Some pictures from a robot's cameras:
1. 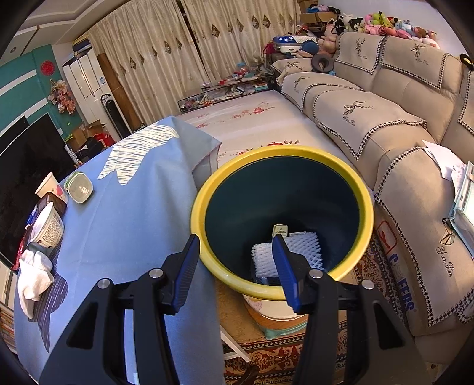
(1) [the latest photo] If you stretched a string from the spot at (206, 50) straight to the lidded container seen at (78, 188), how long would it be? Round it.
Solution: 268 cm.
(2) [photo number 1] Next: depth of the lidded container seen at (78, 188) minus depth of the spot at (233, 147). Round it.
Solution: -101 cm.
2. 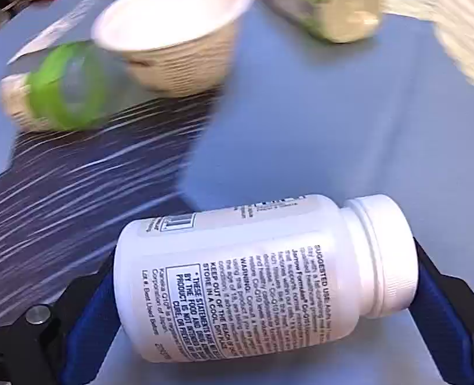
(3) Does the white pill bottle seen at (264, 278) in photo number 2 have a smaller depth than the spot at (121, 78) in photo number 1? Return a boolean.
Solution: True
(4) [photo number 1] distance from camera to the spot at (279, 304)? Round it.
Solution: 33 cm.
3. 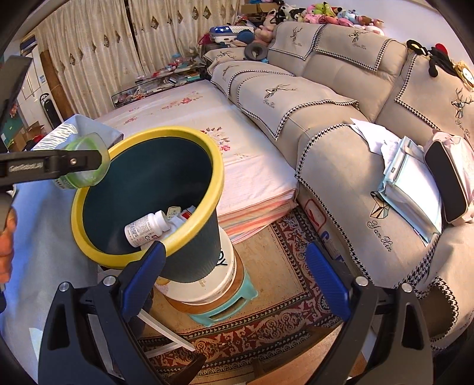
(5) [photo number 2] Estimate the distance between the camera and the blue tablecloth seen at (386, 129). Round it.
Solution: 18 cm.
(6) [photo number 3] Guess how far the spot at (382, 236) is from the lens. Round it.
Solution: 37 cm.
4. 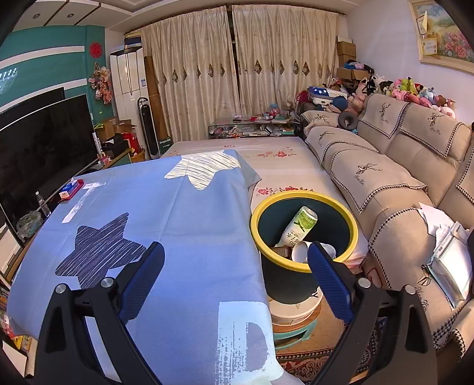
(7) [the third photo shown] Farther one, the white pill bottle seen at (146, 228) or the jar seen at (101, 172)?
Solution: The white pill bottle.
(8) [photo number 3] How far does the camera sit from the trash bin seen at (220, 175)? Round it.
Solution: 20 cm.
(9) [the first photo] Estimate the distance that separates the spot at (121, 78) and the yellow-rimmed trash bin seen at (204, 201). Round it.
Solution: 297 cm.
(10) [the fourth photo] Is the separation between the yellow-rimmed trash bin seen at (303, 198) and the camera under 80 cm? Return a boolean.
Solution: True
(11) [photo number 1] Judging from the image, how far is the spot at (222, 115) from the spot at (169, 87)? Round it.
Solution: 121 cm.
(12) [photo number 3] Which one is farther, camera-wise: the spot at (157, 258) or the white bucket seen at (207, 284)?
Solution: The white bucket seen at (207, 284).
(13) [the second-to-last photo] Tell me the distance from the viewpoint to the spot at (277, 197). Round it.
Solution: 79 cm.
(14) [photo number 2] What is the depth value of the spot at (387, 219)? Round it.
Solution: 9 cm.
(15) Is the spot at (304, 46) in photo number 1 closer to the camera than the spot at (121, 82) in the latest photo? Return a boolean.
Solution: True
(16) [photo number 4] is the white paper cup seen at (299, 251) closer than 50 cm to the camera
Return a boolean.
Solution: True
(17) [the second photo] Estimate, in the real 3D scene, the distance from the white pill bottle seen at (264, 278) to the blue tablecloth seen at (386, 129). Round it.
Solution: 14 cm.
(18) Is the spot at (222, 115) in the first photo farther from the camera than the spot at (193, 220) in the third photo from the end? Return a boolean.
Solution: True
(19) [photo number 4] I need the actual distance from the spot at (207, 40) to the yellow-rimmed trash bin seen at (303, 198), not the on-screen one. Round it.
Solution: 285 cm.
